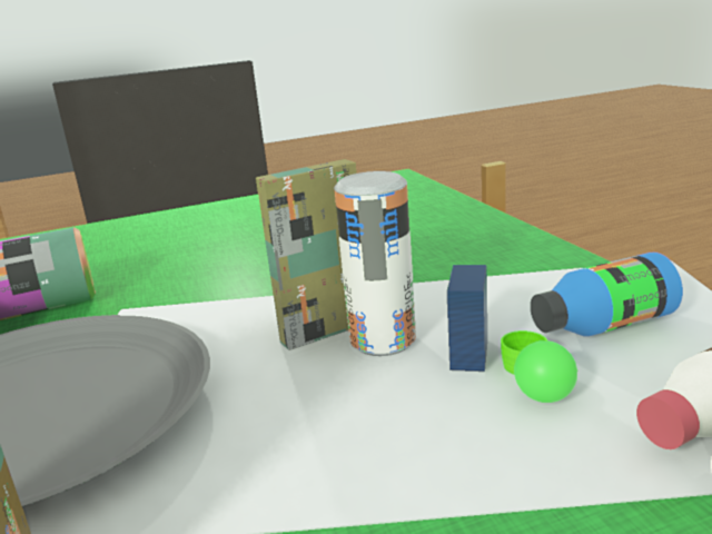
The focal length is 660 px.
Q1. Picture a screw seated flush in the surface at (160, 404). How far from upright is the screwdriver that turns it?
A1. About 1°.

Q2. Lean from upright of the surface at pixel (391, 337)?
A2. About 0°.

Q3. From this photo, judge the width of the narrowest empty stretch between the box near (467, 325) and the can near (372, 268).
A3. About 3 cm.

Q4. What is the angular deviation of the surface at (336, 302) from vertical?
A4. About 0°.

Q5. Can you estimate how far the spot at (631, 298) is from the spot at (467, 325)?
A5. About 13 cm.

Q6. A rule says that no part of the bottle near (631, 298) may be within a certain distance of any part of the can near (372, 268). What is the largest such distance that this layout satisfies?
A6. About 9 cm.

